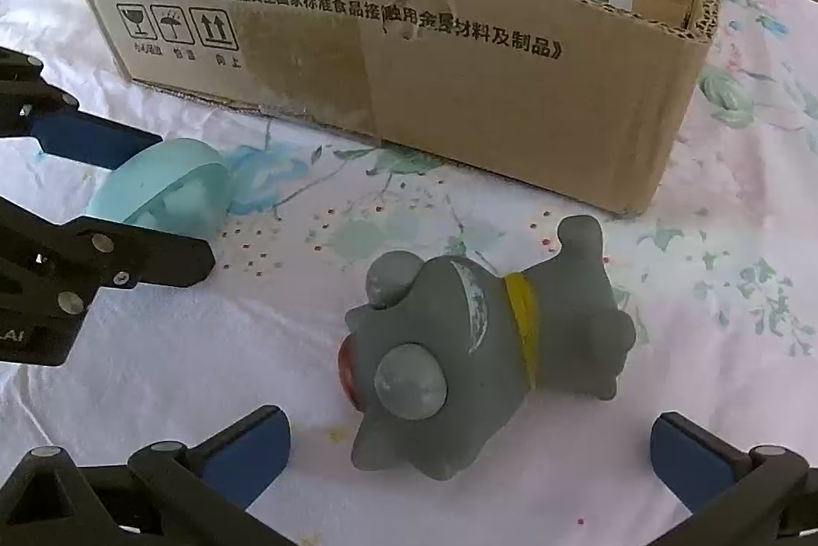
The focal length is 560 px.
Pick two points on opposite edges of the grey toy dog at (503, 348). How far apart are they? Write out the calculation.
True size ≈ 7.3 cm
Edge pixels: (342, 380), (632, 323)
Size in the image = sqrt((632 - 342)^2 + (380 - 323)^2) = 296 px
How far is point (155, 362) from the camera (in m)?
0.158
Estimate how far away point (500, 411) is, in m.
0.127
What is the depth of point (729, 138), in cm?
20.9
